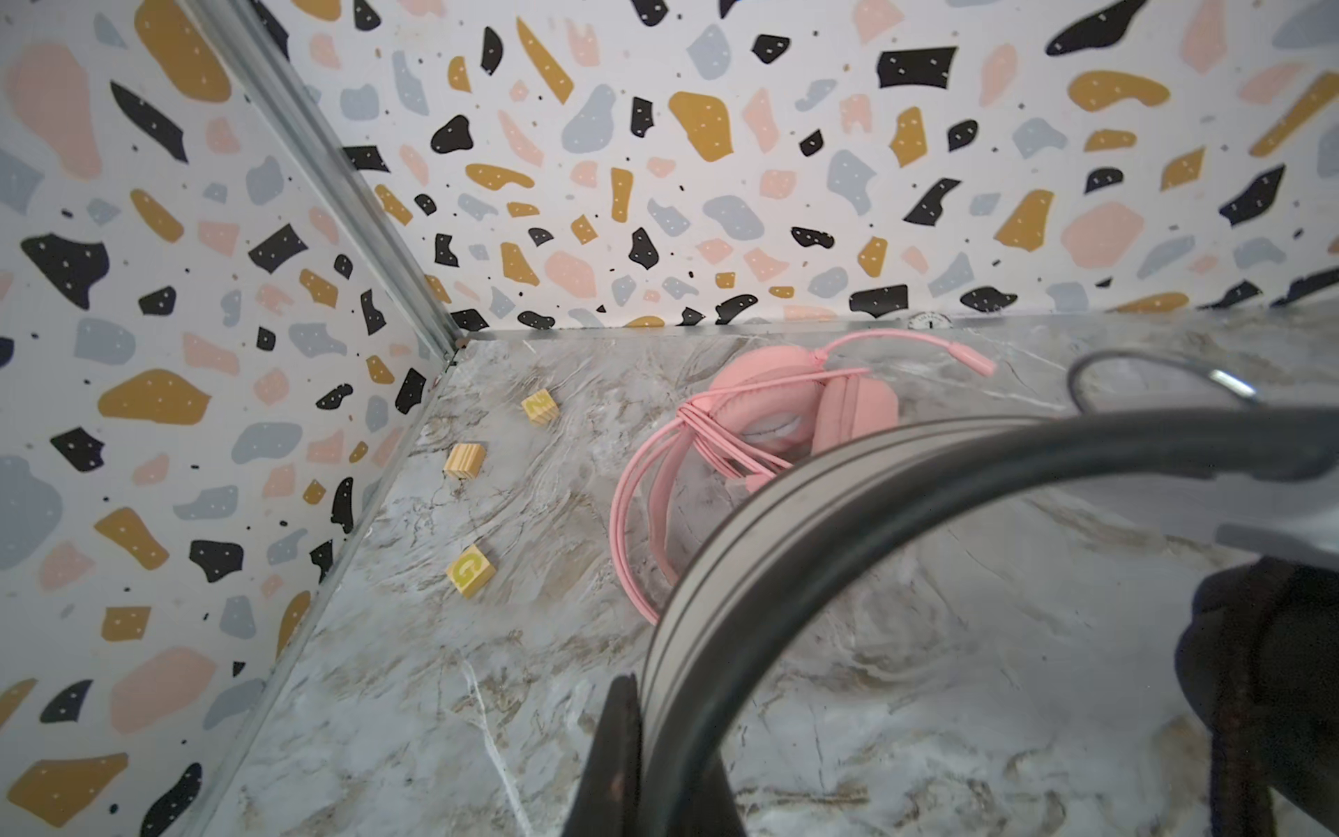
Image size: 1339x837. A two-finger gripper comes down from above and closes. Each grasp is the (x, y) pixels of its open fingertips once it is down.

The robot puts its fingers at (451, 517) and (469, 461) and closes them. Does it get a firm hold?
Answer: No

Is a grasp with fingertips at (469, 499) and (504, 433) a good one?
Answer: No

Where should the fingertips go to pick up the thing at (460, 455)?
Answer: [[453, 497], [488, 432]]

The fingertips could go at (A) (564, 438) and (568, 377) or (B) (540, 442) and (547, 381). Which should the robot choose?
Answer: B

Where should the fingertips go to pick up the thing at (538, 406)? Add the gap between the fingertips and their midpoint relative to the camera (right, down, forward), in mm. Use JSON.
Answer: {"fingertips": [[522, 423], [563, 398]], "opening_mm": 48, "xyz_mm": [-124, -28, 491]}

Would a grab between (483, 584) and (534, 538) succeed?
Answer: No

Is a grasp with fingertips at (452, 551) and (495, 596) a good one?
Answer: Yes

